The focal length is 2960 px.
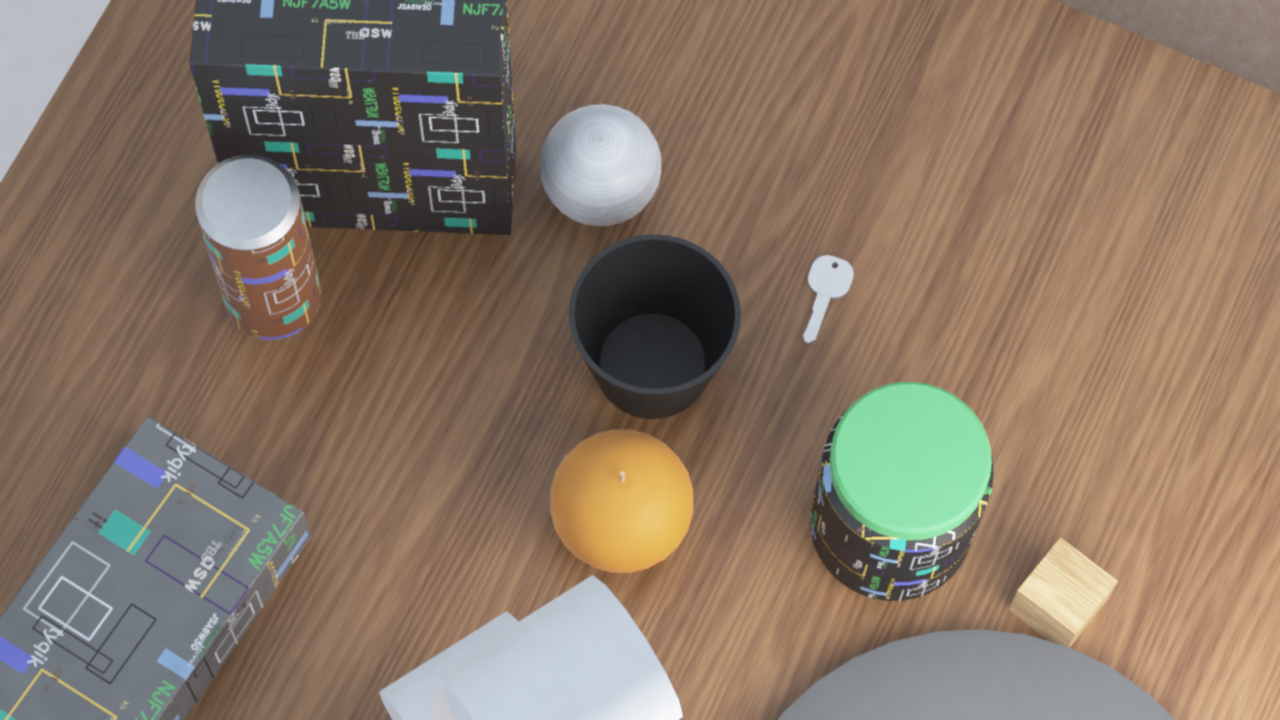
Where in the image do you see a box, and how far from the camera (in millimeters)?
(367, 106), 1496 millimeters

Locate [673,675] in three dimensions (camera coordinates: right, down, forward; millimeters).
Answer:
(18, 166, 1556)

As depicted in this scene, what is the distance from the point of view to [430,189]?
158.9 cm

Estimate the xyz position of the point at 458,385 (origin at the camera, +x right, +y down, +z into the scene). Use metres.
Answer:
(-0.099, 0.014, 1.612)

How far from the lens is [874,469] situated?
1475mm

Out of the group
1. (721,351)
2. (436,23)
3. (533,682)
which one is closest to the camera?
(533,682)

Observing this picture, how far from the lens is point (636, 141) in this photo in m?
1.599

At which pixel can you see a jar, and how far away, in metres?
(901,491), 1.471 metres

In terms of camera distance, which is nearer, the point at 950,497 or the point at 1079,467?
the point at 950,497

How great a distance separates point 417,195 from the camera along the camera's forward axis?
5.240 feet

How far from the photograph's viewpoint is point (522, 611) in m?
1.567

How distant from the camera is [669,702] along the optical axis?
110.3cm

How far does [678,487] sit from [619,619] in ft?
1.432

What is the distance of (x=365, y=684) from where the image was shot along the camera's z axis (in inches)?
61.09

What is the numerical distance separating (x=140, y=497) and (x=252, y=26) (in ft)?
0.843

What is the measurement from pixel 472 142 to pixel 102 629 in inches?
12.36

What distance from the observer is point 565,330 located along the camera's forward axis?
1.624 m

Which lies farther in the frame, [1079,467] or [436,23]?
[1079,467]

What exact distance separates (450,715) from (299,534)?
0.975 ft
